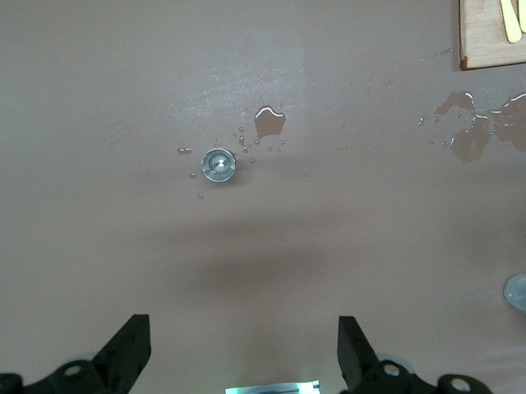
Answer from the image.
Tell me the width of the jigger in the real world. In millimeters, please. A rough figure will do. Don't use digits.
Fifty-nine millimetres.

